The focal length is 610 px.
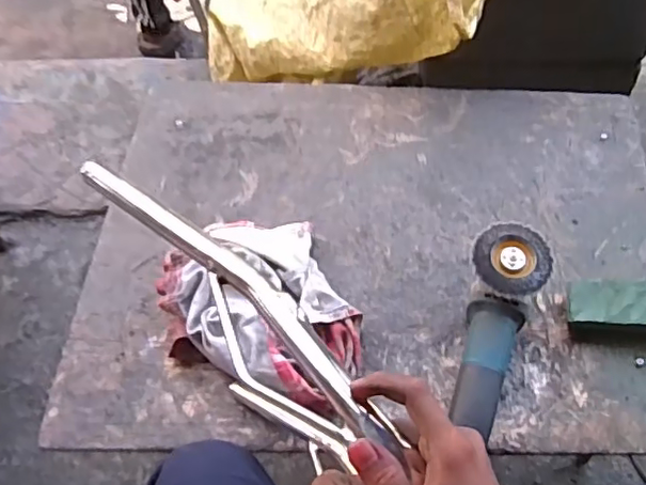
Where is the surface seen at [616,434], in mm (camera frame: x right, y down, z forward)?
(339, 220, 634)

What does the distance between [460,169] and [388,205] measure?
12.2 cm

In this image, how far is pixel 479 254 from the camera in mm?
688

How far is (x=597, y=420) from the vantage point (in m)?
0.648

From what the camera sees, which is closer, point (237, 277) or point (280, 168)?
point (237, 277)

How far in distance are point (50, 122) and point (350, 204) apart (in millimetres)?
1057

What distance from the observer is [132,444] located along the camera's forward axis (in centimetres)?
73.1

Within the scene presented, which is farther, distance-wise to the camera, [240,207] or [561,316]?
[240,207]

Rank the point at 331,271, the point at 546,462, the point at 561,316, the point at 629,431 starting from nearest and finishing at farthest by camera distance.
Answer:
the point at 629,431 < the point at 561,316 < the point at 331,271 < the point at 546,462

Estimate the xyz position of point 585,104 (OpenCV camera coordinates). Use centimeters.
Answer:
(41.4, -21.9, 94.2)

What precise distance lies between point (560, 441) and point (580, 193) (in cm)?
37.0

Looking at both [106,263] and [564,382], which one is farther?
[106,263]

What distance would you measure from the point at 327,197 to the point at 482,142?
0.800ft

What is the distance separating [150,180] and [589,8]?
742 mm

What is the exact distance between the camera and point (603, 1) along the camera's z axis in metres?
1.011

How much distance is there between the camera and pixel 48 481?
3.787ft

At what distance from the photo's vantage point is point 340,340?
2.398 ft

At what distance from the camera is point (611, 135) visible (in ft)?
2.920

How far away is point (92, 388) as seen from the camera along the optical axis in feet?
2.514

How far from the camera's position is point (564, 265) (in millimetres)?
771

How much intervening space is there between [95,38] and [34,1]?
0.300 meters

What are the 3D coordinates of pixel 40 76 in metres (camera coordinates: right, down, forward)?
(-0.653, -0.381, 1.802)

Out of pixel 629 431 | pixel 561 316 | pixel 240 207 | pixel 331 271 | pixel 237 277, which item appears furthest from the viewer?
pixel 240 207
